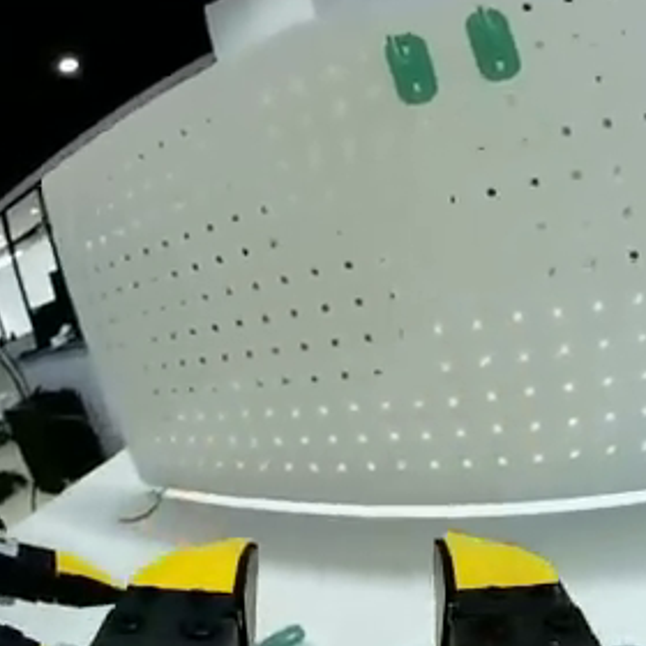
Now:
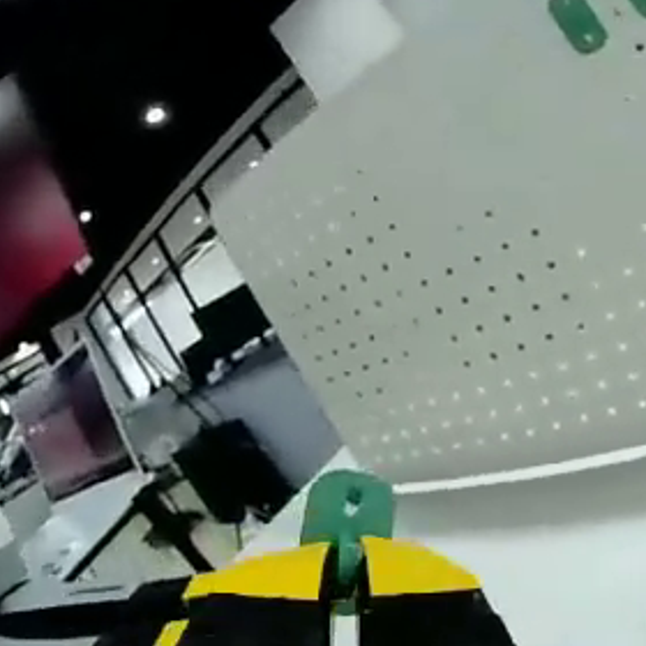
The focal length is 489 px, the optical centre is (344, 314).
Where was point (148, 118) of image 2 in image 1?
[61, 67]
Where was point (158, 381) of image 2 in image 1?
[8, 334]
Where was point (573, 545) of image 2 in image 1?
[310, 585]
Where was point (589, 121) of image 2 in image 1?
[402, 170]
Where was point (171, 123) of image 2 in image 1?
[82, 77]
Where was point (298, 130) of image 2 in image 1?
[137, 119]
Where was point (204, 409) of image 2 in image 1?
[42, 372]
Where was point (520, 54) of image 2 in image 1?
[352, 89]
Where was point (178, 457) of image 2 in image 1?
[11, 416]
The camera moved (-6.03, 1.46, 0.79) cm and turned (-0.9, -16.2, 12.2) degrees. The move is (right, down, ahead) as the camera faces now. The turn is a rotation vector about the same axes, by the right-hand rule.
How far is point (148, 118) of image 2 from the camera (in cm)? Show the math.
In image 1: (61, 67)
Lens distortion: too large to triangulate
Estimated depth ≈ 351.4 cm
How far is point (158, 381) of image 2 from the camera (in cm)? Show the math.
In image 1: (8, 334)
Lens distortion: too large to triangulate
Estimated depth ≈ 614.1 cm
